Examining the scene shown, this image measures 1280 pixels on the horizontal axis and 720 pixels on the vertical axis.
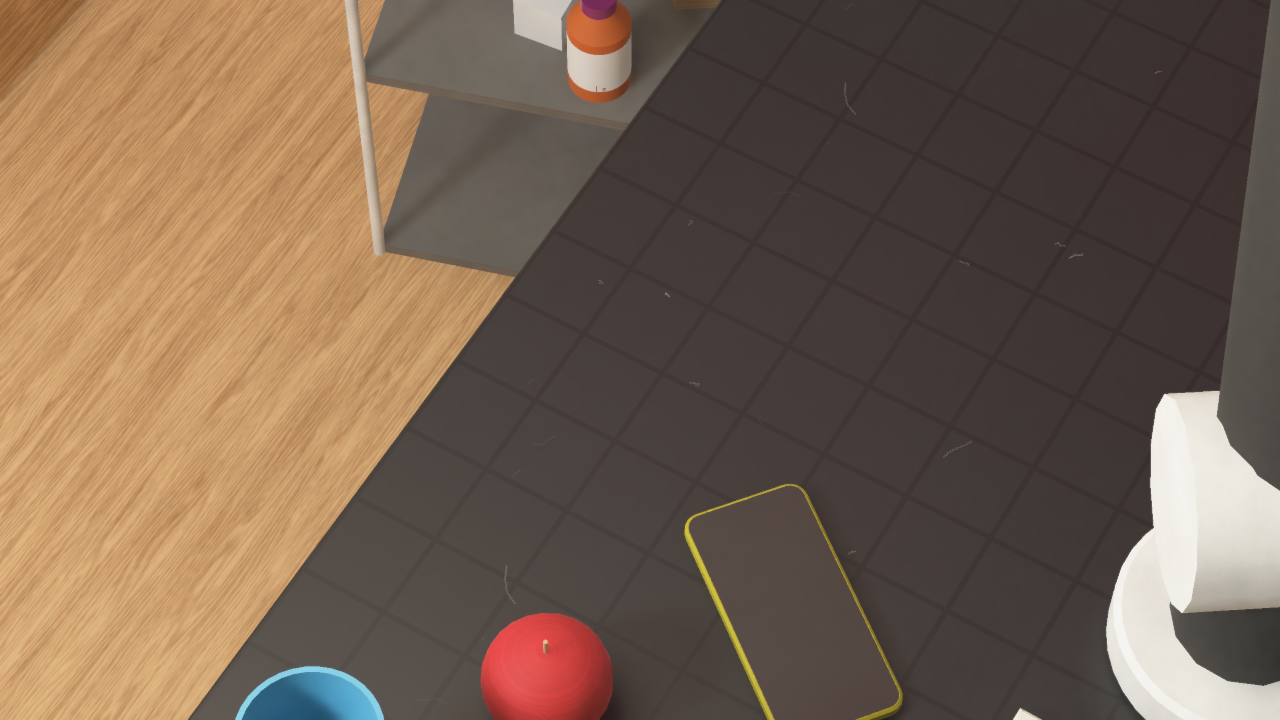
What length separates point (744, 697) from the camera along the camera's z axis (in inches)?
66.45

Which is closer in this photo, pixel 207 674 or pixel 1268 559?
pixel 1268 559

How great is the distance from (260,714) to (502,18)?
125.1cm

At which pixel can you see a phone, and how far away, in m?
(791, 609), 1.707 m

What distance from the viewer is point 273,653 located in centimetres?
170.1

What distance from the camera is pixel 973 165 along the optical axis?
187.5cm

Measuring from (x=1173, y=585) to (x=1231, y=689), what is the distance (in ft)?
0.339

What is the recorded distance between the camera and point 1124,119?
189.4 centimetres

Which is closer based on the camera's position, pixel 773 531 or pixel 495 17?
pixel 773 531

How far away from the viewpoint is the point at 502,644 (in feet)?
5.386

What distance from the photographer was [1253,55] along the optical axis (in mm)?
1920

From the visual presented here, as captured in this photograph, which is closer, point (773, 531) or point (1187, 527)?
point (1187, 527)

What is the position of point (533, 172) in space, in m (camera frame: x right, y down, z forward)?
(-0.099, -0.175, 2.977)

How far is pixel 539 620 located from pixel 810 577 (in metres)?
0.161

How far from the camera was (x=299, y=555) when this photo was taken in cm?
277.0

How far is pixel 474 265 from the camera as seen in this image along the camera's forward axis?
9.601ft

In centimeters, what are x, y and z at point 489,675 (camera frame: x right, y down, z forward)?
(-7.7, 16.2, 164.0)

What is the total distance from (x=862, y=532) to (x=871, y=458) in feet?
0.156
